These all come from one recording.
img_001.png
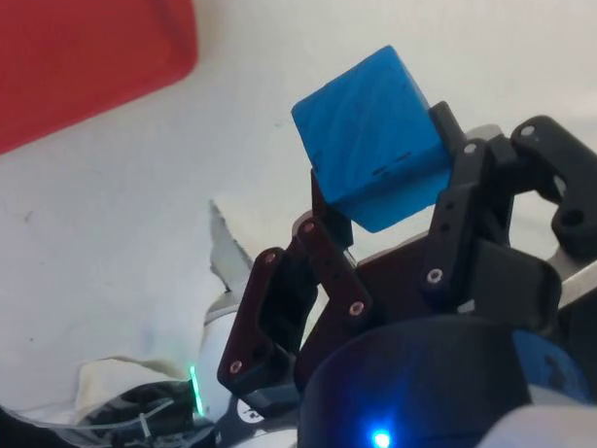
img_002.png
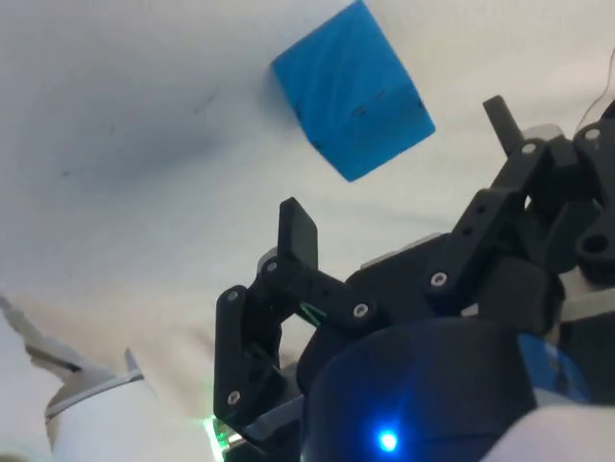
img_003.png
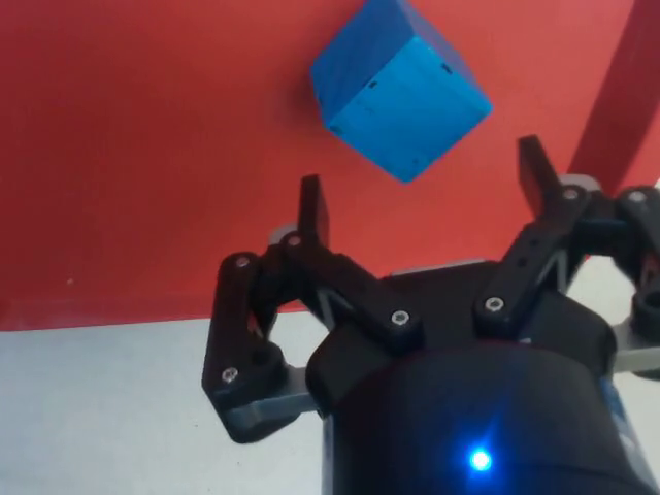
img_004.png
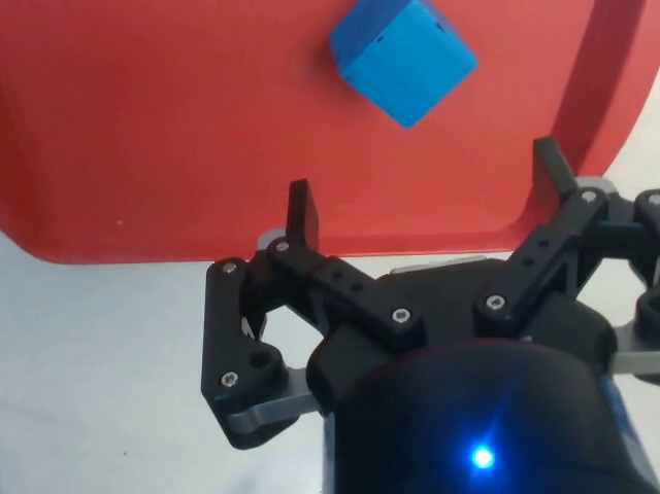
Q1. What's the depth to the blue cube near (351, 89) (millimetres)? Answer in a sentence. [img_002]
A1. Its depth is about 246 millimeters.

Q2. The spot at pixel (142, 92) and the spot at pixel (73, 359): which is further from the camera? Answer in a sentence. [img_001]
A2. The spot at pixel (73, 359) is further away.

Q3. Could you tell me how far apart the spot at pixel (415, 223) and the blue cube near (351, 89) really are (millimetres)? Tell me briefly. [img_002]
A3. About 252 millimeters apart.

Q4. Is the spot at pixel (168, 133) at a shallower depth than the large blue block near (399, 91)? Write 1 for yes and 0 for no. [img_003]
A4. 0

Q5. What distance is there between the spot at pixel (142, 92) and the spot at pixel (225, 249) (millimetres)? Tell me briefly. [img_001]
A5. roughly 225 millimeters

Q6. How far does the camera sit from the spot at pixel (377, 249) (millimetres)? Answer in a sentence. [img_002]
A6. I'd estimate 500 millimeters.

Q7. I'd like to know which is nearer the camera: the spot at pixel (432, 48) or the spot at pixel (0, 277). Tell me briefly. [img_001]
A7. The spot at pixel (432, 48), it seems.

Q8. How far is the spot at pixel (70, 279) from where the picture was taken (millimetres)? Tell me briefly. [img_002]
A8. 354 millimeters from the camera.

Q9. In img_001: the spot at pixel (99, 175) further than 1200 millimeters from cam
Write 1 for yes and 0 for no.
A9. 0

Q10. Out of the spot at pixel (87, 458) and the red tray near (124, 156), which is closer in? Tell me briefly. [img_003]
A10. The red tray near (124, 156), it seems.

